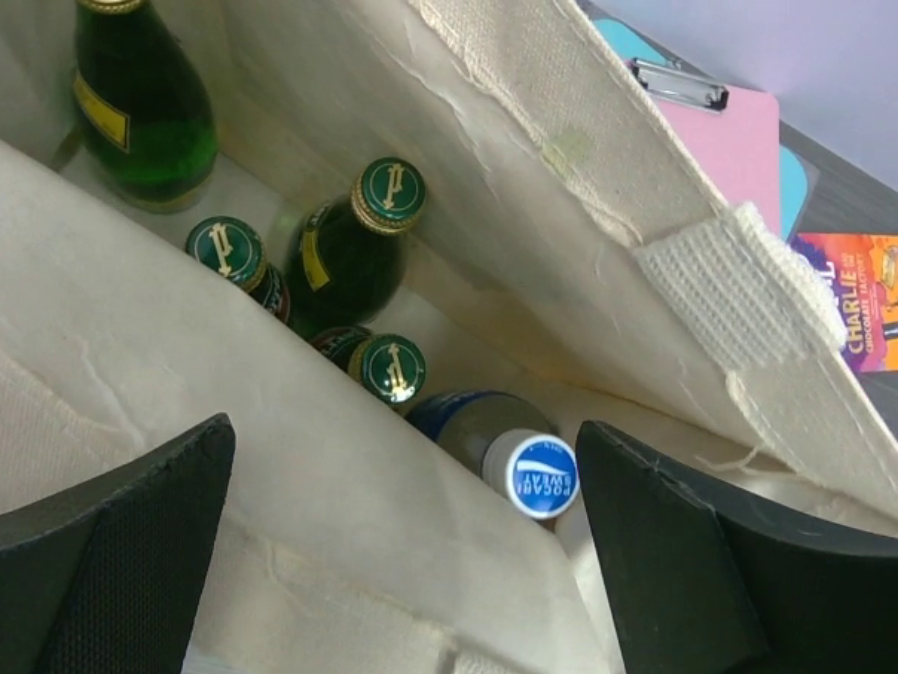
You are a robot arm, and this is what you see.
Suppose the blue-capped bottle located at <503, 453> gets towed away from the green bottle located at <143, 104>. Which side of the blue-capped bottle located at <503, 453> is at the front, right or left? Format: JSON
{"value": "right"}
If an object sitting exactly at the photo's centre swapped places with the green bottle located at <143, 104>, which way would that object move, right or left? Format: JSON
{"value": "left"}
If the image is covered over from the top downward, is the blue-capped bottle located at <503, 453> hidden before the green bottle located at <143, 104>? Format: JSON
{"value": "no"}
